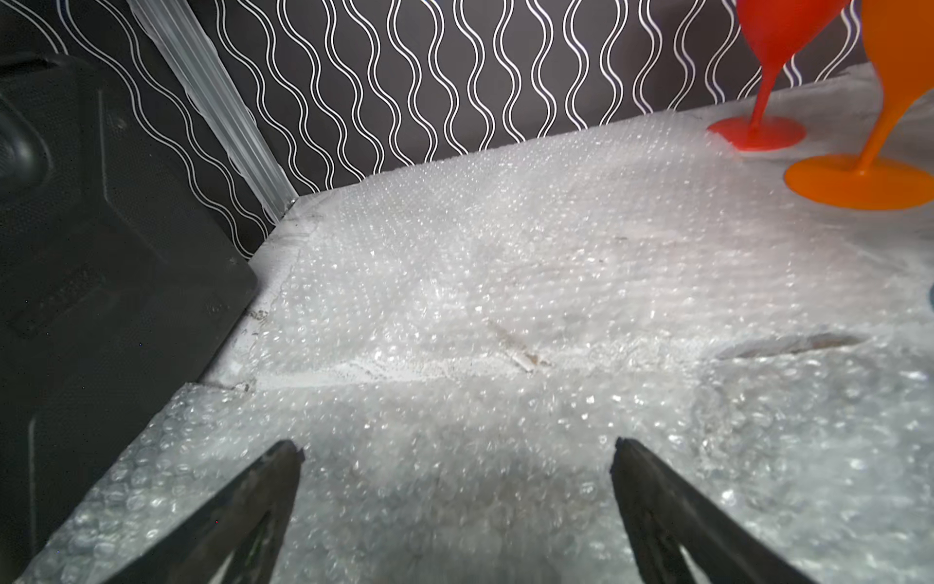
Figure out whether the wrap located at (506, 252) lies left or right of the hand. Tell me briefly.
Going by the photo, right.

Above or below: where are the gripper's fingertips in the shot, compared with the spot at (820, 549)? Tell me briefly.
The gripper's fingertips appear above the spot at (820, 549) in the shot.

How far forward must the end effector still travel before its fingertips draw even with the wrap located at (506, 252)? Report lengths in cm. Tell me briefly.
About 19.0 centimetres along the axis.

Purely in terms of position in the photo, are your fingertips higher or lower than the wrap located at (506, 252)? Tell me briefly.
The fingertips are lower in the photo.

